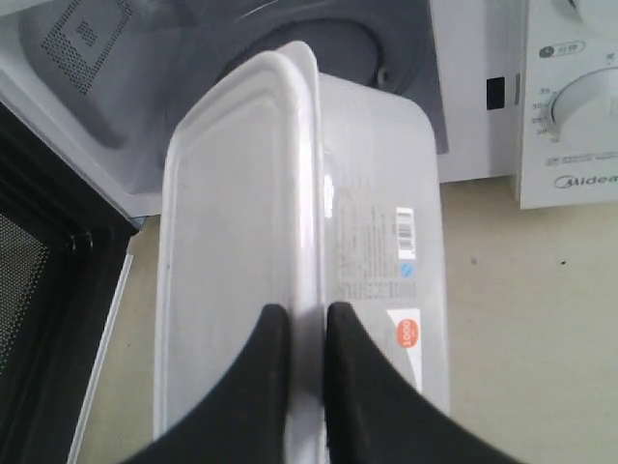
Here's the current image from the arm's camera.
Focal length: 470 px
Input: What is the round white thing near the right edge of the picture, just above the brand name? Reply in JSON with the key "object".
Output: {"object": "control knob"}
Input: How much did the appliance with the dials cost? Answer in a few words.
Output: Can't tell from the photo.
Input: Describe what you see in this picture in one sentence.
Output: A smooth white object with a barcode label and a red-orange sticker is in front of my dark gripper jaws, with a white Midea microwave with its door open behind it on a beige surface.
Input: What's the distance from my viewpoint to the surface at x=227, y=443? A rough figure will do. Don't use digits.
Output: six centimetres
